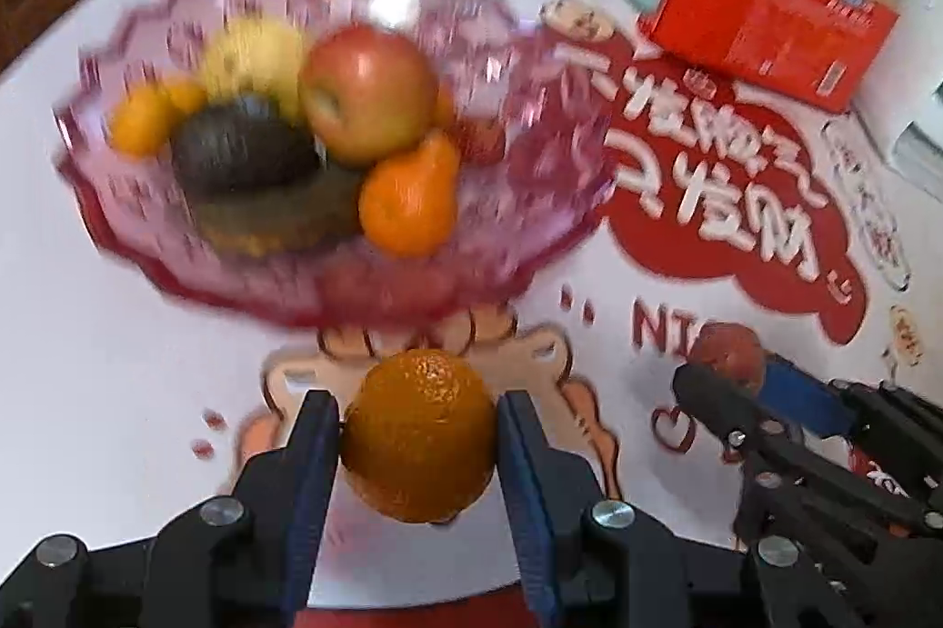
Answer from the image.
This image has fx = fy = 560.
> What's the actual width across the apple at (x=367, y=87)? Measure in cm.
I'd put it at 6.3 cm.
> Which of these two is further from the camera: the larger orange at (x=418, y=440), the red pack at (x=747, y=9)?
The red pack.
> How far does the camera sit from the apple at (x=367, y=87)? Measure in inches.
Approximately 9.2 in.
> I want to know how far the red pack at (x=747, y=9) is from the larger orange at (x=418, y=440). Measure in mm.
It comes to 496 mm.
